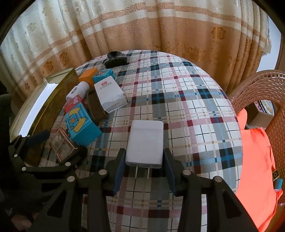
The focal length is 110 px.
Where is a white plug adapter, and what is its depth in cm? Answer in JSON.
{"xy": [145, 143], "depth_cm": 11.2}
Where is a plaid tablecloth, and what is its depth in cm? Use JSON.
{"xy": [187, 111], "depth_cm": 14.8}
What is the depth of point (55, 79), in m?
0.278
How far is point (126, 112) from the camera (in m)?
0.172
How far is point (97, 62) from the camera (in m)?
0.323
